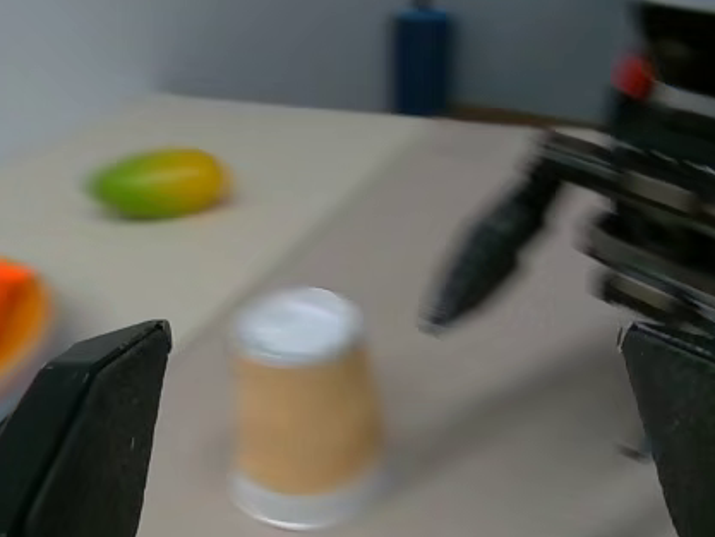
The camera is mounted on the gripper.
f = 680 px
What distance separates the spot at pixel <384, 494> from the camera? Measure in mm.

302 mm

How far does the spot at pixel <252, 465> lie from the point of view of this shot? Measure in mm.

300 mm

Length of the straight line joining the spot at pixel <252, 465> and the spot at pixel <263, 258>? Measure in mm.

232 mm

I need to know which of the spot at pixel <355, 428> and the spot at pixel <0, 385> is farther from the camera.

the spot at pixel <0, 385>

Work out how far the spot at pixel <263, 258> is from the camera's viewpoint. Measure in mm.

509 mm

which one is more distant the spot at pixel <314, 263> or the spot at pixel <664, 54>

the spot at pixel <314, 263>

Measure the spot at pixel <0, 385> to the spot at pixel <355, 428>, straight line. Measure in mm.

192 mm

